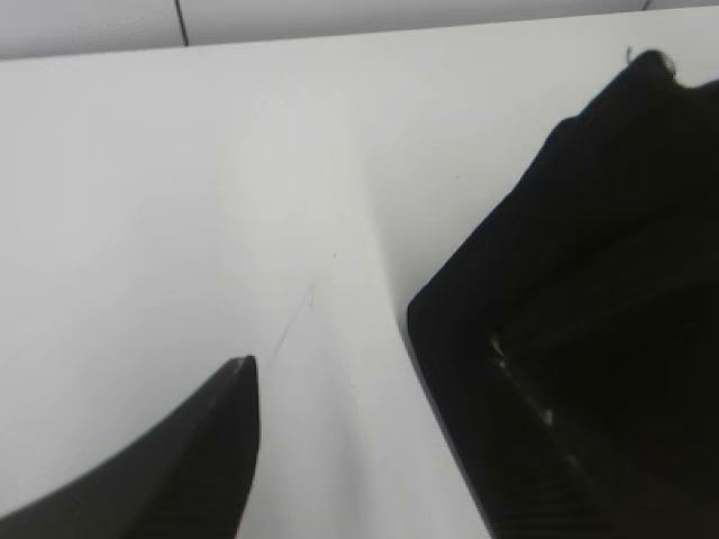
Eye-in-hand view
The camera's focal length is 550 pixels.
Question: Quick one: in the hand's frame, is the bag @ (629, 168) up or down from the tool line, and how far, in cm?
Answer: Up by 4.1 centimetres

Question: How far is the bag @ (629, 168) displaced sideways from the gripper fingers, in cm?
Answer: Right by 6.6 centimetres

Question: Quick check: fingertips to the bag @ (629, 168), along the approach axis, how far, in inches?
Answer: 1.6 inches

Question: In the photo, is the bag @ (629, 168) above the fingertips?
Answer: Yes

